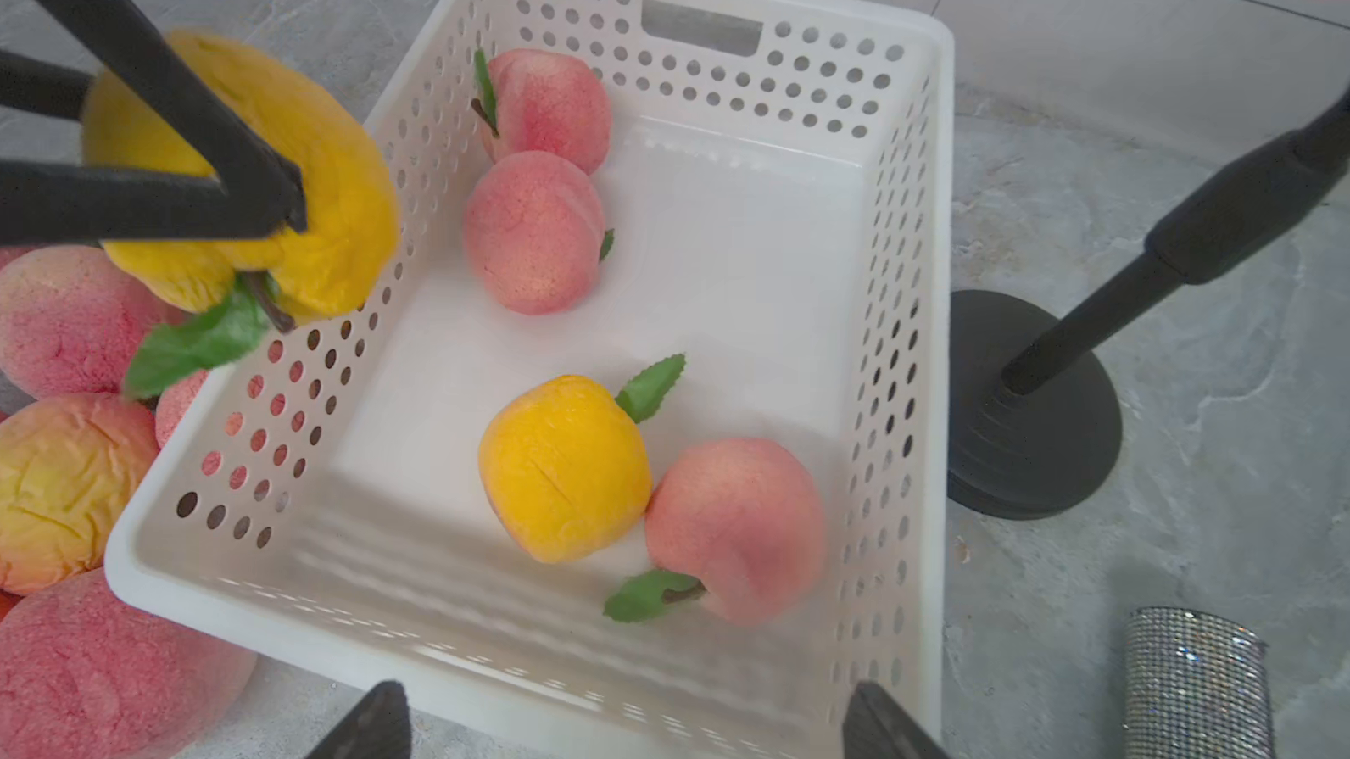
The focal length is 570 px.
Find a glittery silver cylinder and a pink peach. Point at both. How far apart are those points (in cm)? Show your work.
Glittery silver cylinder: at (1198, 747), depth ≈ 20.4 cm
Pink peach: at (734, 510), depth ≈ 20.5 cm
Gap in the image plane ≈ 18.4 cm
Depth gap = 20.5 - 20.4 = 0.1 cm
Straight-line distance = √(gap in the image plane² + depth gap²) = √(18.4² + 0.1²) = 18.4 cm
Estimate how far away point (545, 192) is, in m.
0.258
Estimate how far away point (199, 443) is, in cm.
19.8
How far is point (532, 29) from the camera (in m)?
0.328
